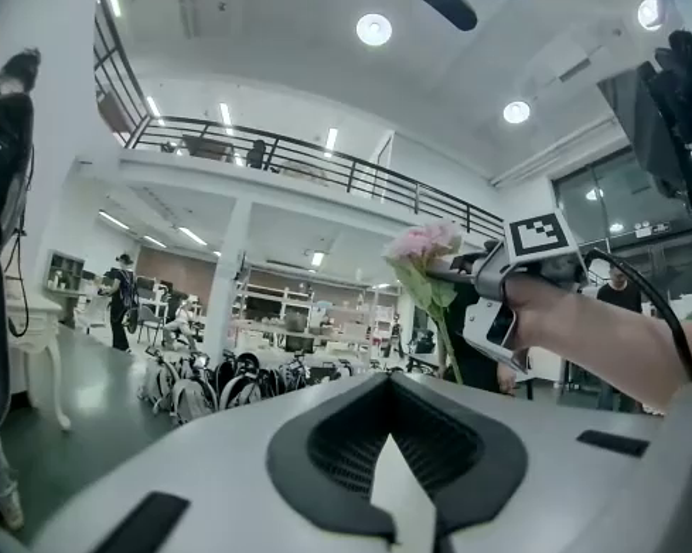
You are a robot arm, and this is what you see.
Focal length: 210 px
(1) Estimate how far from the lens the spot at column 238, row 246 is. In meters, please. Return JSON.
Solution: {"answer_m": 2.63}
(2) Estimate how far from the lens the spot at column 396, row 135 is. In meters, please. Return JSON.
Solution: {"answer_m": 3.83}
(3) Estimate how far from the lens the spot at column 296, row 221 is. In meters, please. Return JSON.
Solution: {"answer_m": 3.30}
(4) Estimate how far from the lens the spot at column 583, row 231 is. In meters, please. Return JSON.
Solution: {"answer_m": 2.43}
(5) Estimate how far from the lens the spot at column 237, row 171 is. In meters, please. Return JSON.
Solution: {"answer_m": 2.65}
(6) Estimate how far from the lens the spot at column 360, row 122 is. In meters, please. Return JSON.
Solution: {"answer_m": 4.39}
